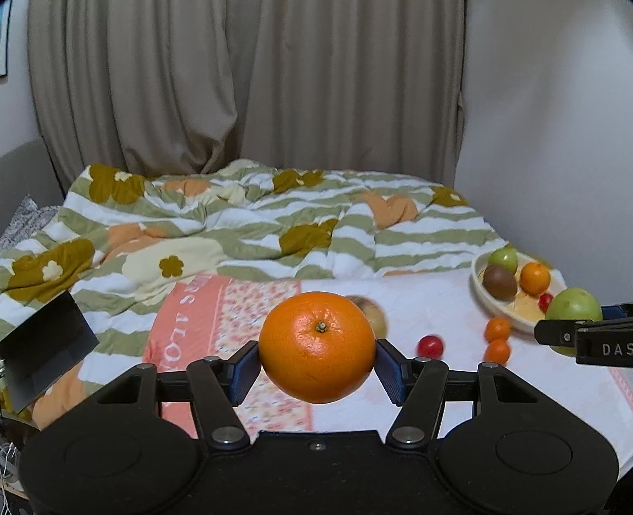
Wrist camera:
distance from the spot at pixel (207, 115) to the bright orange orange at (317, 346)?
roughly 130.4 centimetres
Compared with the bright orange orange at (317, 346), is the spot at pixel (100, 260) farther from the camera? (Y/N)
Y
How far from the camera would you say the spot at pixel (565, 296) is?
roughly 17.0 centimetres
